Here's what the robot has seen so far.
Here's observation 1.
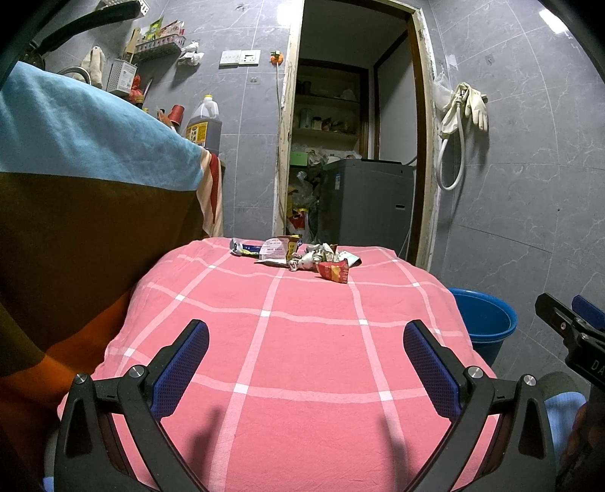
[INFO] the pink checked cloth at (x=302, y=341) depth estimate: 20.6cm
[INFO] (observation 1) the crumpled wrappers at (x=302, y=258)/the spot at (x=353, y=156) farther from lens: The spot at (x=353, y=156)
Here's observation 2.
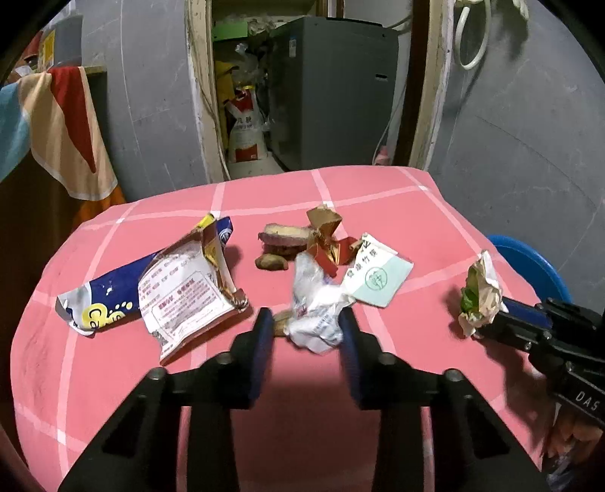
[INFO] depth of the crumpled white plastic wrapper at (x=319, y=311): 11.5cm
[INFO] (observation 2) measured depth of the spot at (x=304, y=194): 22.4cm
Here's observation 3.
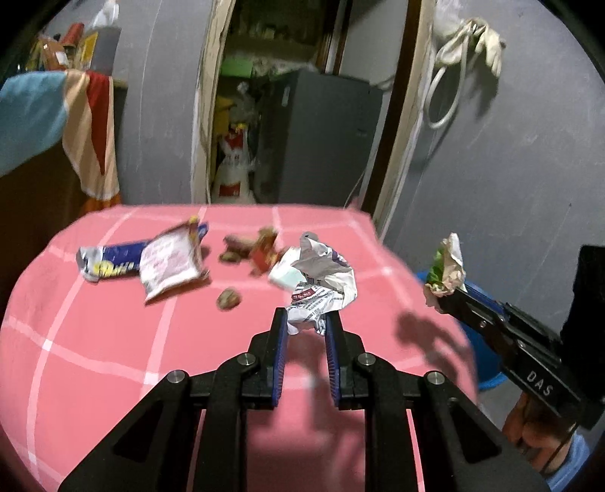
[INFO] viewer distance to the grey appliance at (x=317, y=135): 99.3cm
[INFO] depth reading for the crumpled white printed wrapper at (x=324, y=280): 11.9cm
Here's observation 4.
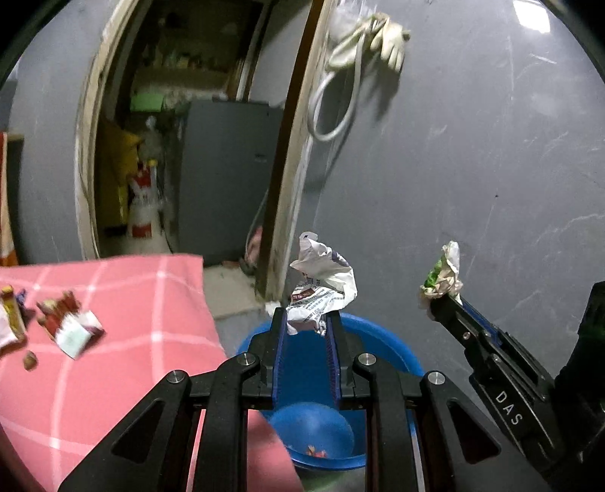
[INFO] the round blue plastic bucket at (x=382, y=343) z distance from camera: 35.5cm
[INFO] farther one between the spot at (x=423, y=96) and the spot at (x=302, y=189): The spot at (x=302, y=189)
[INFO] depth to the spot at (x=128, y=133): 100.1cm
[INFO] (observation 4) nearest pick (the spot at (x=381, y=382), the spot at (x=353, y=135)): The spot at (x=381, y=382)
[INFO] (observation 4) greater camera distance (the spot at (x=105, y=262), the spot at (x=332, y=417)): The spot at (x=332, y=417)
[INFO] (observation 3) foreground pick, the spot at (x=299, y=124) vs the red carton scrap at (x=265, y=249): The red carton scrap at (x=265, y=249)
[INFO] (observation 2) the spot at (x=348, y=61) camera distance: 70.7cm
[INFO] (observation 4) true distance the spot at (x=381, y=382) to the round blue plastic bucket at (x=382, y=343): 32.5cm
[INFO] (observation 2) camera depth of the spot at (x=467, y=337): 11.2cm
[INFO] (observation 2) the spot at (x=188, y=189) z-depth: 23.1cm
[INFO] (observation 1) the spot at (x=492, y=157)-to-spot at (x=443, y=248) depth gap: 36.5cm
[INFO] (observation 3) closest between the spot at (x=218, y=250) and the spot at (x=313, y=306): The spot at (x=313, y=306)
